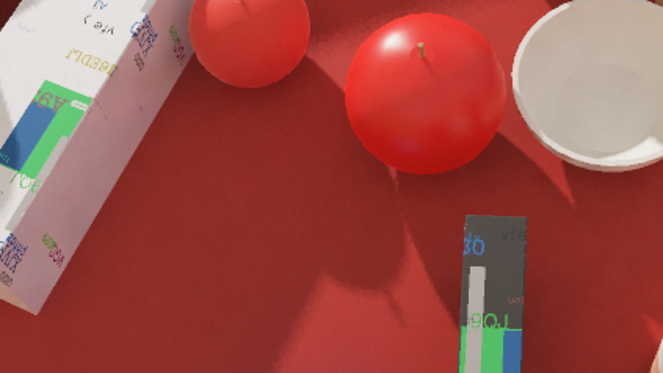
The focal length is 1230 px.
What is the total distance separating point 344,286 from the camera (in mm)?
628

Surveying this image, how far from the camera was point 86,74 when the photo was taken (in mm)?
620

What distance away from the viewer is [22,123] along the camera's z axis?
612 millimetres

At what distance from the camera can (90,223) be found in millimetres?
657

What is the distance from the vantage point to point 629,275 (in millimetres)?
613

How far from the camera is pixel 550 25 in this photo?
2.119 ft

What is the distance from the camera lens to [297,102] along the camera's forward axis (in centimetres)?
67.7

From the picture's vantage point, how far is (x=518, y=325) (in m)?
0.534
